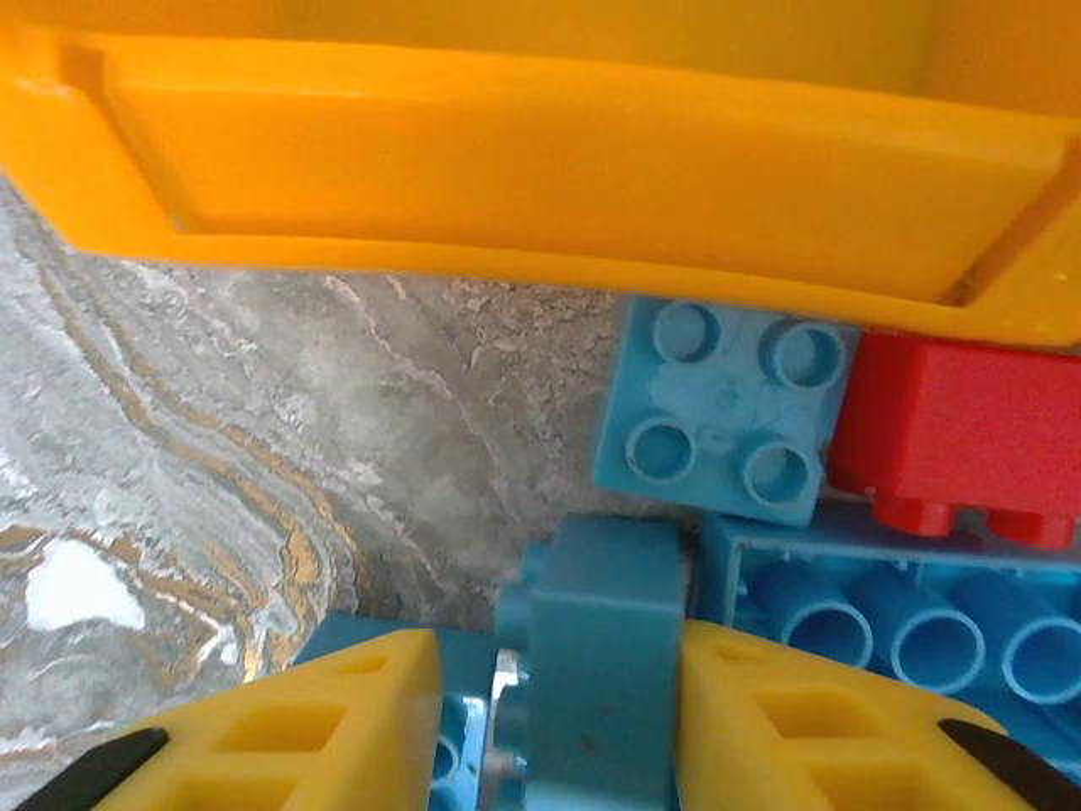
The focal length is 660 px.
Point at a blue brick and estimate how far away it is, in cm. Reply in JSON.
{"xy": [727, 396], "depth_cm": 8.9}
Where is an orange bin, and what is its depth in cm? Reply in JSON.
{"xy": [865, 161], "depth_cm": 6.1}
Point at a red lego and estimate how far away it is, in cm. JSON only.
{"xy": [951, 426], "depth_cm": 7.8}
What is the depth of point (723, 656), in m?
0.080
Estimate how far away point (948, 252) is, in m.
0.068
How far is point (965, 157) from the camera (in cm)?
6.0
